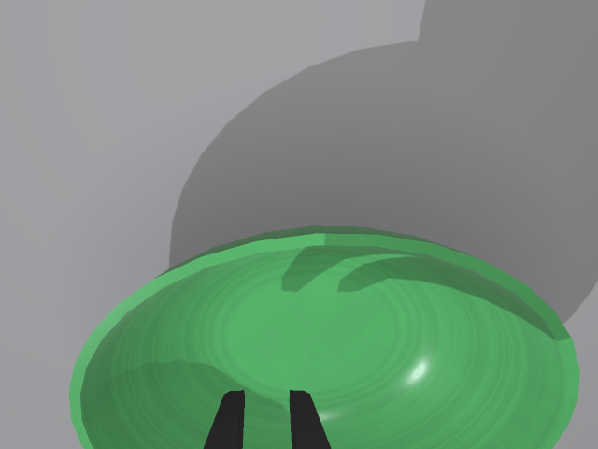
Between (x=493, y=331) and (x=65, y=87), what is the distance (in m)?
0.139

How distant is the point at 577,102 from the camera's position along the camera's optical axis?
0.387ft

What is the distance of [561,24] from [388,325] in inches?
4.00

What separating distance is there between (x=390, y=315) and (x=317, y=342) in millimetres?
28

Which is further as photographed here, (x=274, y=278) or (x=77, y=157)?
(x=274, y=278)

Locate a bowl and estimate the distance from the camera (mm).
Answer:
(331, 341), 157 mm

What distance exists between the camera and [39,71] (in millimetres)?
104

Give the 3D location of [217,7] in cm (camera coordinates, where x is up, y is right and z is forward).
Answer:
(5.1, -1.9, 9.9)

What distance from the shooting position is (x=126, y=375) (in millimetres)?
130

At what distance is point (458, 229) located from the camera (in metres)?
0.138

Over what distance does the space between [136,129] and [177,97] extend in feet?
0.050

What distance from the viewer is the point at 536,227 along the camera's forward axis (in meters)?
0.140

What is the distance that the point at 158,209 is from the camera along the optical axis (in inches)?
5.03

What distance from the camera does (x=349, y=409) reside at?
175mm

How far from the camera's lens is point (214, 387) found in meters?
0.163

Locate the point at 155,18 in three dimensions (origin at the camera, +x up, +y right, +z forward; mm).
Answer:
(49, -35, 100)
